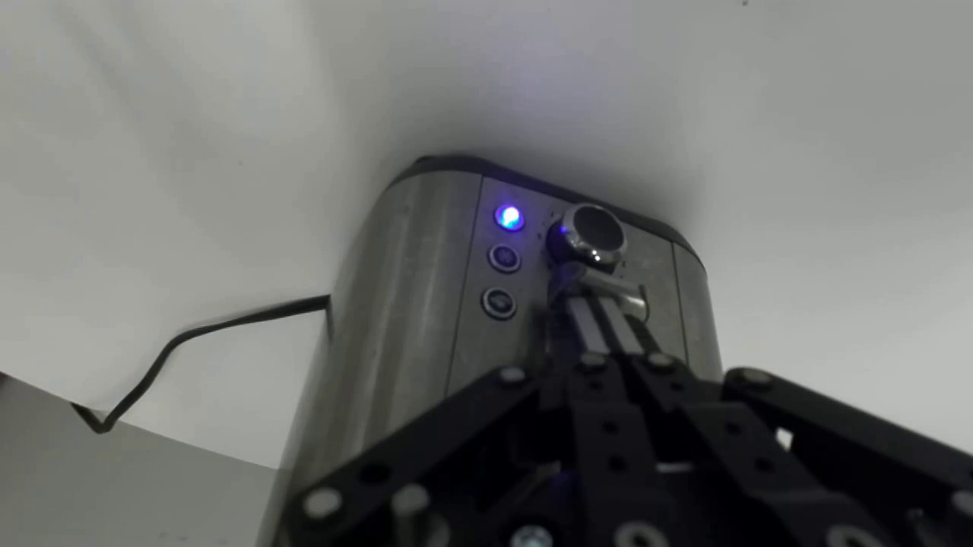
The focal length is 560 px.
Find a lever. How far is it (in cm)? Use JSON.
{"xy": [608, 288], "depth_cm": 17.7}
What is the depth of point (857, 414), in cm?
11.0
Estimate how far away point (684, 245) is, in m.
0.23
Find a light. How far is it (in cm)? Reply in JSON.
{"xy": [511, 217], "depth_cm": 20.2}
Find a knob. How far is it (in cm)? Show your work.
Pixel: (599, 230)
Endpoints: (549, 229), (626, 244)
Apparent size = √((626 − 549)² + (244 − 229)²) = 78 px
Real size ≈ 2.7 cm
Distance from the camera = focal length × real size / apparent size = 560 × 2.7 / 78 = 19.4 cm
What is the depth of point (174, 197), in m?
0.27
